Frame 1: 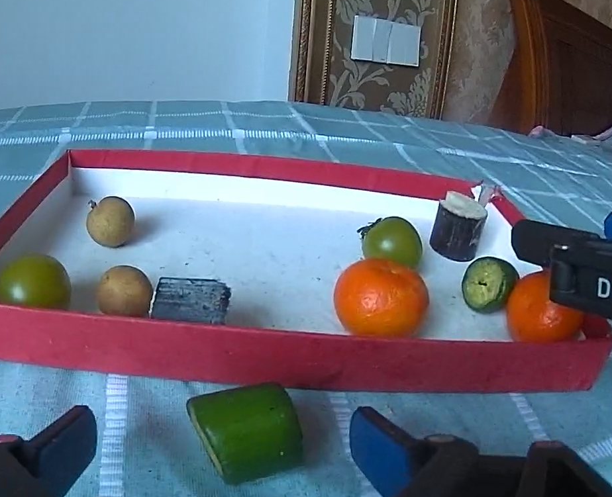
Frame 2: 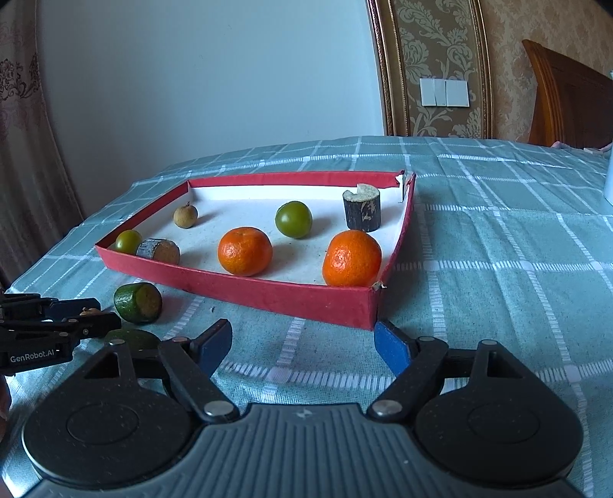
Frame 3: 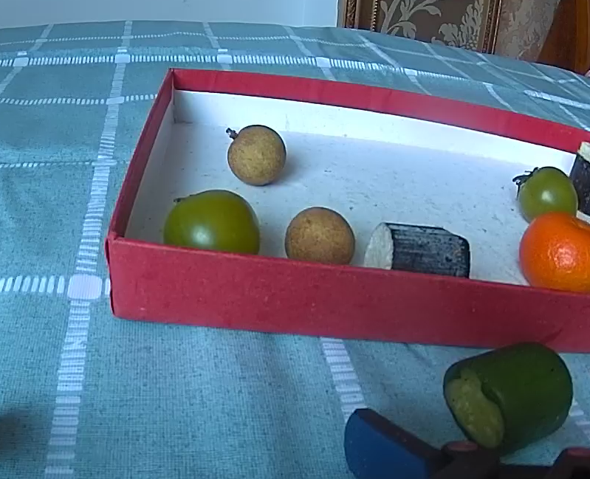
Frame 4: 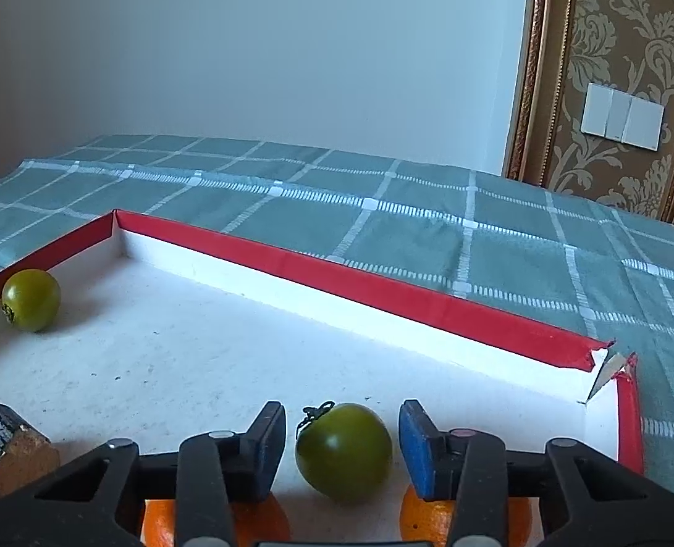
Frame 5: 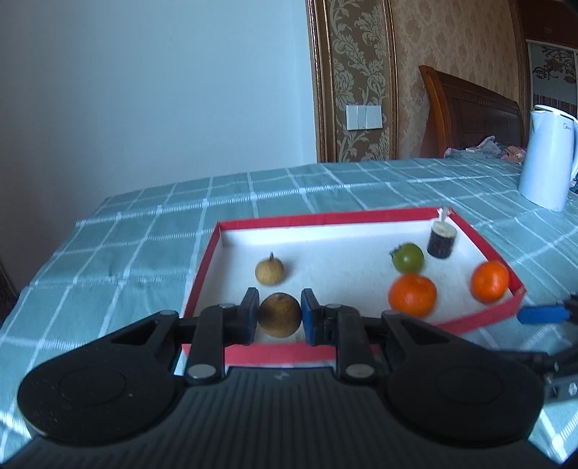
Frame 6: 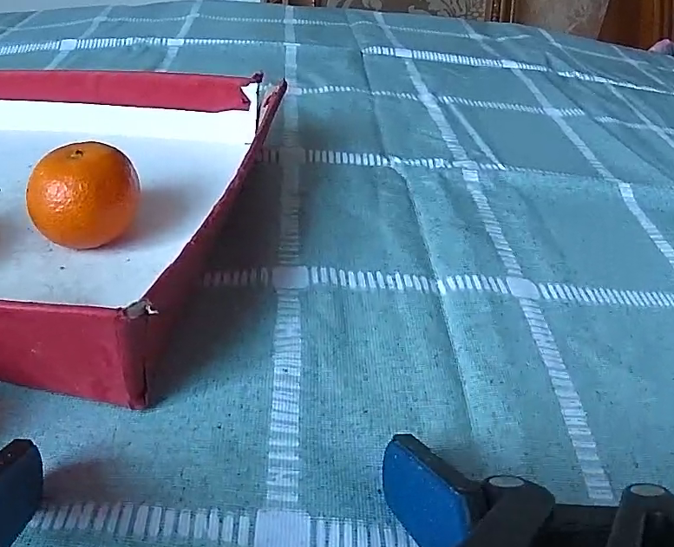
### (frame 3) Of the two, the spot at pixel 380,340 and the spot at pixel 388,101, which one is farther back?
spot at pixel 388,101

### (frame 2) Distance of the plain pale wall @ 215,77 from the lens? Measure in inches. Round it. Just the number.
30

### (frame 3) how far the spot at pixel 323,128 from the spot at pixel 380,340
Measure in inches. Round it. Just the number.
7

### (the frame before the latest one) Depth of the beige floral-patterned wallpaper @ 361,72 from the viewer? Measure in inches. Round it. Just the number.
32

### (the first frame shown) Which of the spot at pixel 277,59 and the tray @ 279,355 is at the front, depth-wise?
tray @ 279,355

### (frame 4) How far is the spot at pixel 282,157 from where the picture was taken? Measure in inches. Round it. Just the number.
21

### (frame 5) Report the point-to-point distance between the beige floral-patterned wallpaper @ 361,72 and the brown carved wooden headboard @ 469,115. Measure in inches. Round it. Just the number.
32

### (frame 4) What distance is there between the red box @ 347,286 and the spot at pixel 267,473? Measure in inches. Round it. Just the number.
6

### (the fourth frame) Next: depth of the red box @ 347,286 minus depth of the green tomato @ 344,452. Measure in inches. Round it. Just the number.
4

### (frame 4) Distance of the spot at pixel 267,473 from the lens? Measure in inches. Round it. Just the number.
4

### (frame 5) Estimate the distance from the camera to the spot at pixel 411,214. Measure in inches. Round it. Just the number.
13

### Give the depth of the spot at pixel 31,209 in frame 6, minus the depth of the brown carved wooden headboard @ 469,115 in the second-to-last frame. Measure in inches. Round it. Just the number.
-36

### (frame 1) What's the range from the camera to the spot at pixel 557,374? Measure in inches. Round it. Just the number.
8

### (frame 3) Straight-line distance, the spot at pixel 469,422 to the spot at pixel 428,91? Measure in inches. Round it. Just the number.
15

